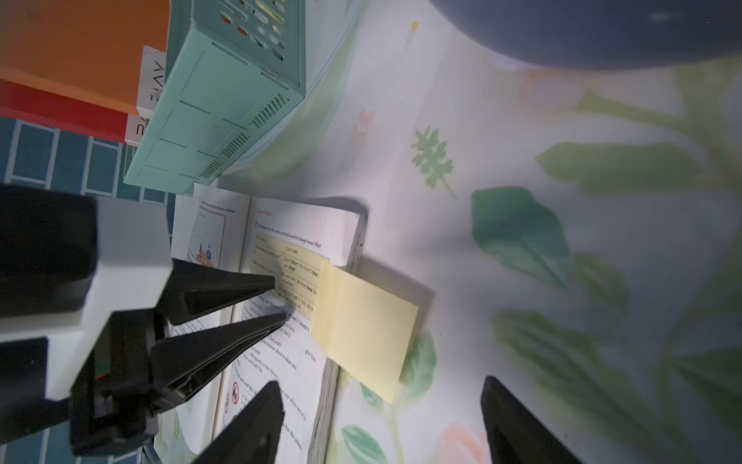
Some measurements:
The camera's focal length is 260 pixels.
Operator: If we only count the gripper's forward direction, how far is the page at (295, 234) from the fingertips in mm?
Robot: 128
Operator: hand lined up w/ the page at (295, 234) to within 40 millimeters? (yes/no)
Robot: No.
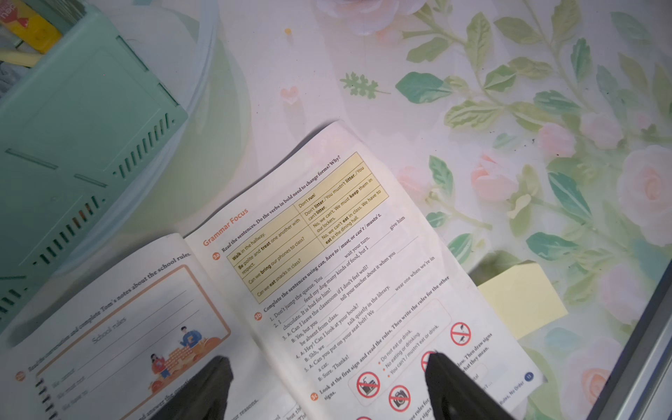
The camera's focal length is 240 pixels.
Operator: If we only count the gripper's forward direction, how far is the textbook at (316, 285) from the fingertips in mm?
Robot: 83
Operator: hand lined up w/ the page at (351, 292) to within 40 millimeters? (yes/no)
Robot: No.
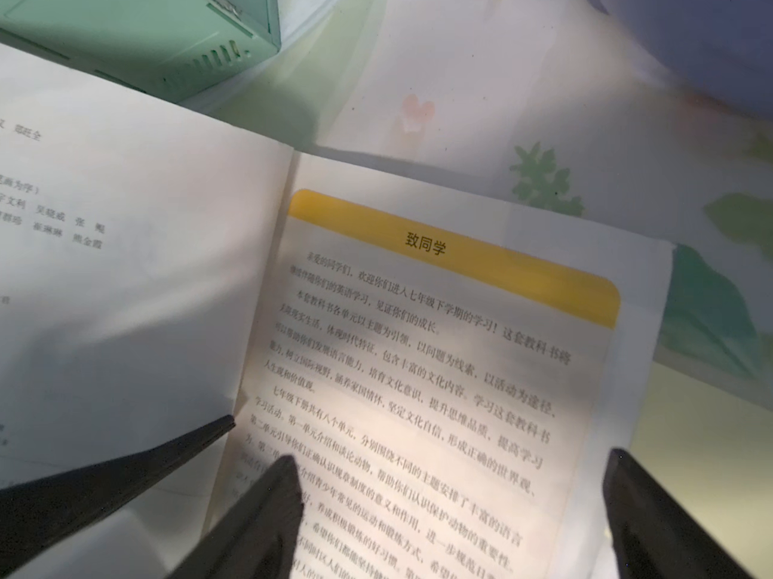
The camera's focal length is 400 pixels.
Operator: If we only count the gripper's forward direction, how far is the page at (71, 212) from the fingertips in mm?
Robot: 75
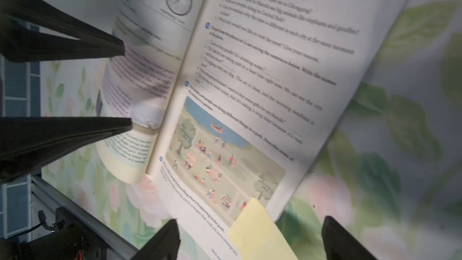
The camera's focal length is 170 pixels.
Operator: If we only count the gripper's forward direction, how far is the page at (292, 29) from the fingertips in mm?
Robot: 108
